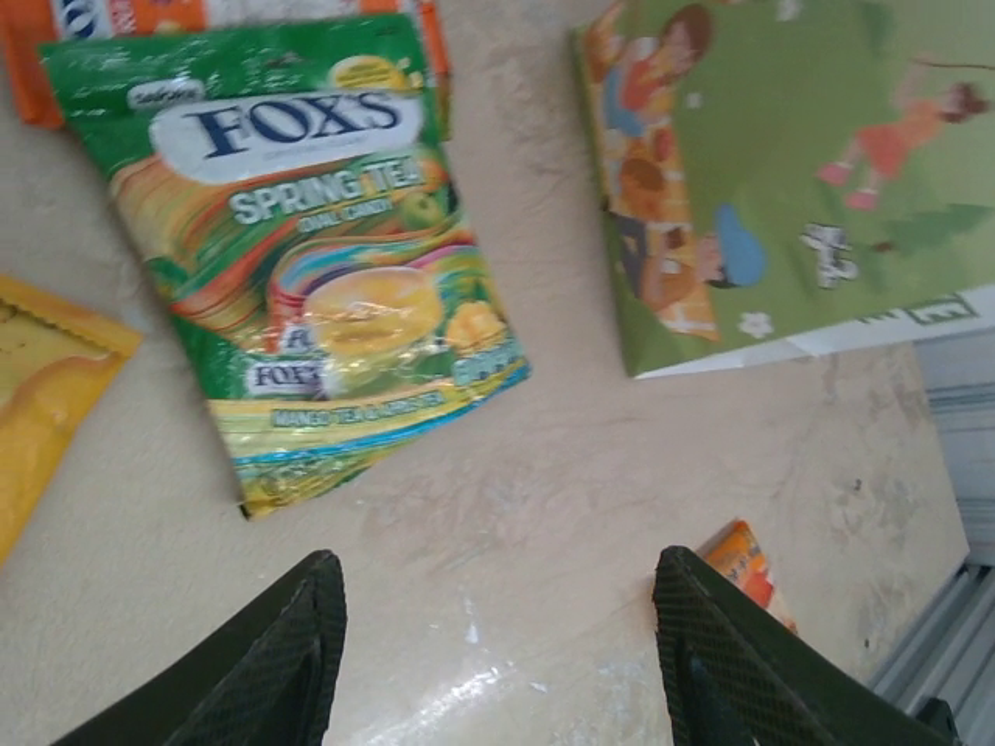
* **object width the green packet at <285, 195>:** 11.9 cm.
* **est. distance the green packet at <285, 195> to the orange packet at <734, 555>:** 30.0 cm.
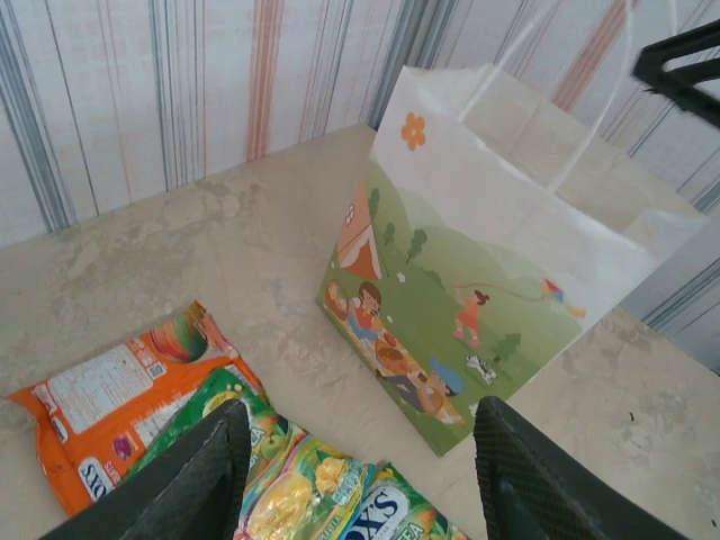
* **object width the bag at <480, 253>:** 20.1 cm.
* **est. distance the orange-red packet at <101, 411> to the green packet at <394, 512>:** 24.0 cm.
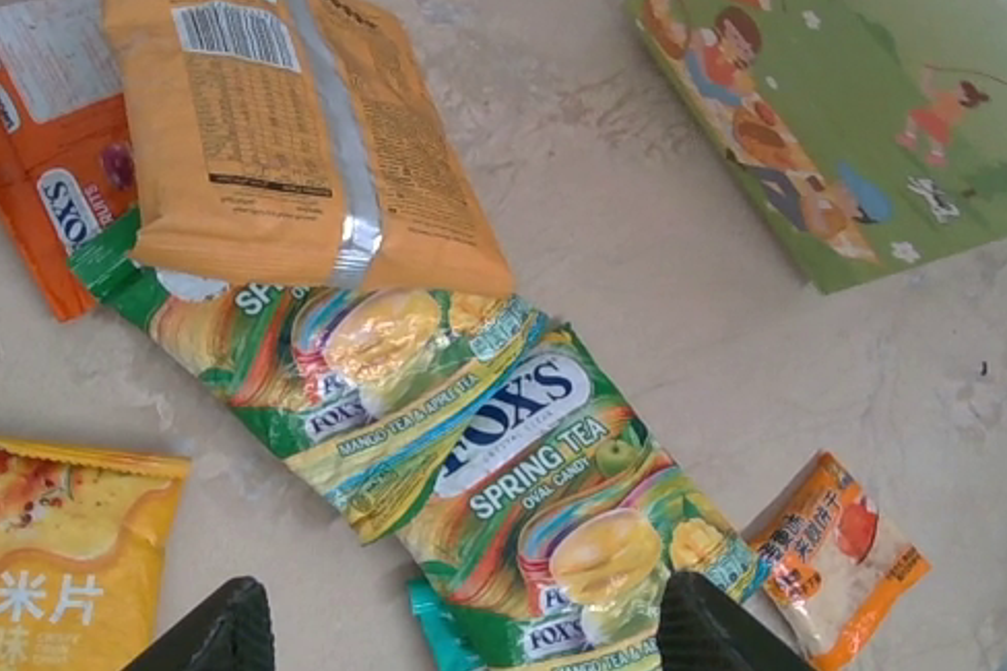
* **object width the orange-red packet at <840, 562>:** 7.5 cm.
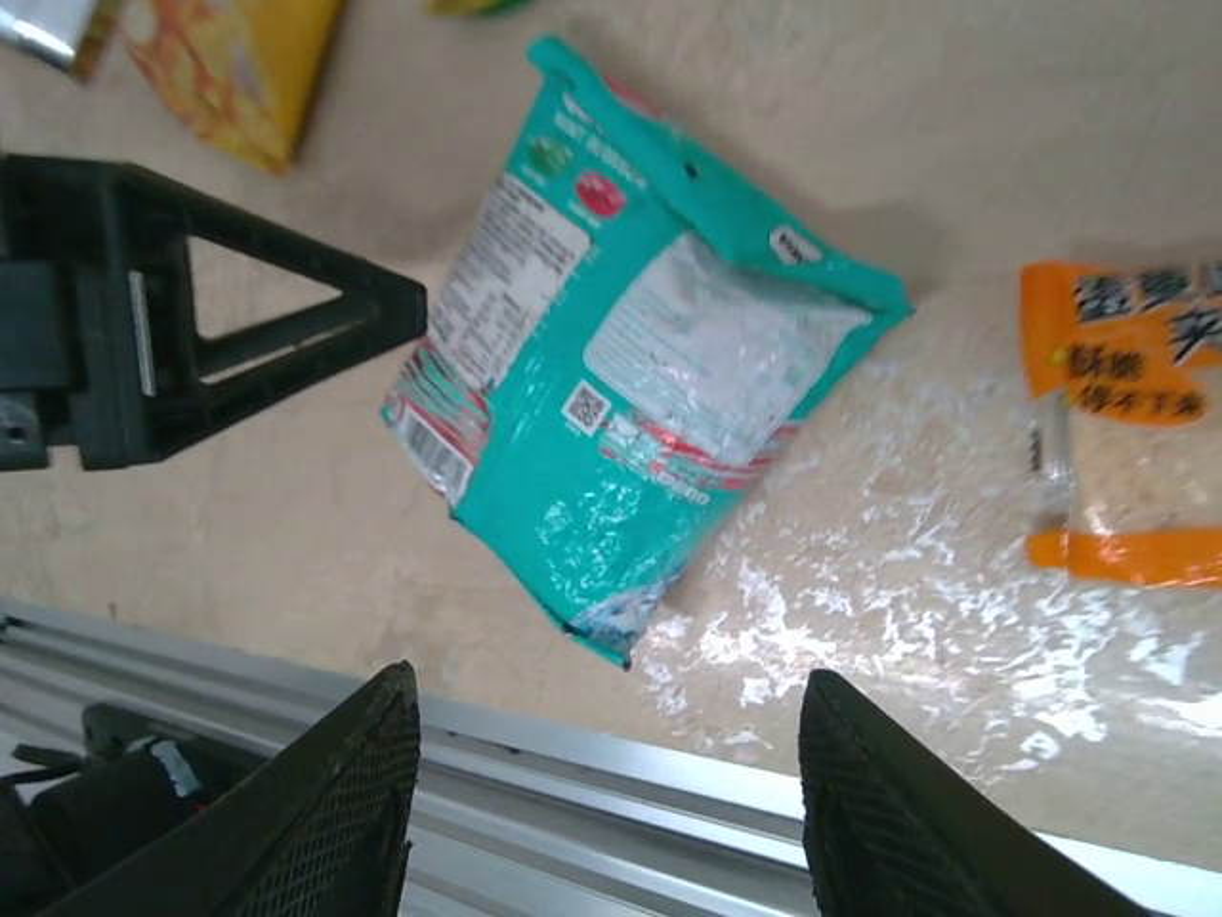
* **object width the teal packet at <642, 325>:** 11.8 cm.
